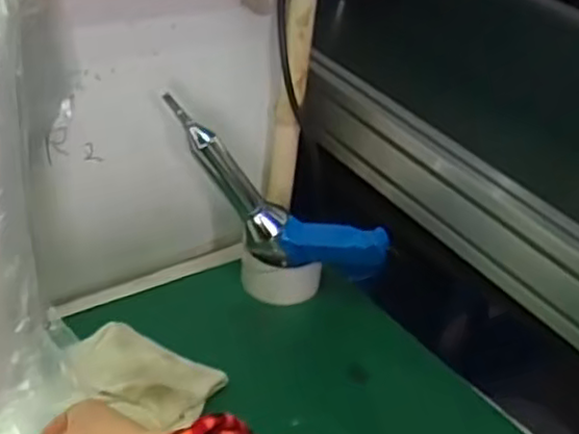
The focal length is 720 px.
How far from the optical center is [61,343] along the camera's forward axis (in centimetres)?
62.9

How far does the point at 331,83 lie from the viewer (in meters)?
0.764

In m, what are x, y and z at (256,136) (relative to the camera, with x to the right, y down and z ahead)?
(-0.036, -0.087, 0.784)

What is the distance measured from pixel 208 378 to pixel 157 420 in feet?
0.191

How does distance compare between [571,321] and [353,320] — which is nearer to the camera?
[571,321]

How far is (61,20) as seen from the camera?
56.5cm

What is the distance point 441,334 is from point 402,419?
59.6cm

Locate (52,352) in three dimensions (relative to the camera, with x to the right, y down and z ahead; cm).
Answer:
(-20.3, 11.6, 62.0)

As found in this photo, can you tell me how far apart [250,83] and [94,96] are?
17.3cm

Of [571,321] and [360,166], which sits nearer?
[571,321]

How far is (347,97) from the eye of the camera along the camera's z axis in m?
0.758

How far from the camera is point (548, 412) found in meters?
1.153

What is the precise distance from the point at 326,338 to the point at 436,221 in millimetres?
161

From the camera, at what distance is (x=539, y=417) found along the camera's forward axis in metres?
1.162

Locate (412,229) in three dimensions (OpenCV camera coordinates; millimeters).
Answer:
(128, 13, 752)

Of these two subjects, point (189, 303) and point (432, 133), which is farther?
point (189, 303)

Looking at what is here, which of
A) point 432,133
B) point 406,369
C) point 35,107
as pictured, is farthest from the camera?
point 432,133

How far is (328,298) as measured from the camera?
0.777 metres

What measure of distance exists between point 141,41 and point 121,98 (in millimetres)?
57

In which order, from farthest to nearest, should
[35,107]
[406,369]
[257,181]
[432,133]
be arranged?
[257,181]
[432,133]
[406,369]
[35,107]

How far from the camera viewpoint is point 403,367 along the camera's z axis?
2.145 ft

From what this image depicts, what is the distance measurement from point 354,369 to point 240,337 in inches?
6.13

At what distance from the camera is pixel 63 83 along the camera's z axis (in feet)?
1.977
